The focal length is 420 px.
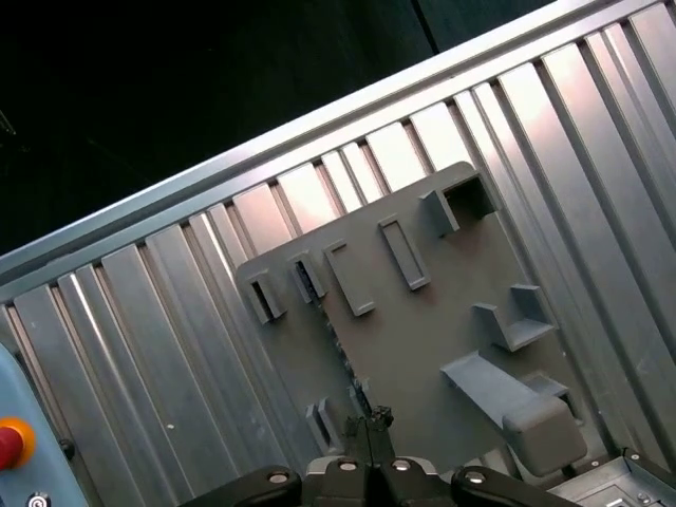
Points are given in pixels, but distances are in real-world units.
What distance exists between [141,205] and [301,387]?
7.72 inches

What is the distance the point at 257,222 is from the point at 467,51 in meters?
0.22

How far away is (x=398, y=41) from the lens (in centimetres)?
115.5

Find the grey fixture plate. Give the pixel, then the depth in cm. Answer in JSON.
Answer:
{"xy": [423, 338], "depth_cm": 33.0}

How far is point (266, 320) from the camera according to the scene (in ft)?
1.01

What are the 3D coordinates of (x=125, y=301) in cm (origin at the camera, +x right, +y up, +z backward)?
(-17.2, -3.5, -33.9)

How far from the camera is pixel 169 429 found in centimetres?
33.6

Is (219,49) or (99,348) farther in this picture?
(219,49)

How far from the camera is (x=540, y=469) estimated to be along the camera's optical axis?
191mm

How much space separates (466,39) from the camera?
1165mm

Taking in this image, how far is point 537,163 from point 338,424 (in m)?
0.26

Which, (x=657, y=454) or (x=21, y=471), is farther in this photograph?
(x=657, y=454)

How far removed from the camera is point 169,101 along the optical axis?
3.777 ft

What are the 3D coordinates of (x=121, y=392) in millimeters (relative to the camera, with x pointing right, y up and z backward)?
(-174, -108, -336)

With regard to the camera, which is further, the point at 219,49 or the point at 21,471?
the point at 219,49

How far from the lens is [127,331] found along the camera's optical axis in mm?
341

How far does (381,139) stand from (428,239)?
8.9 centimetres

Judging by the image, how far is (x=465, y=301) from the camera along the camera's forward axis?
33.0 centimetres
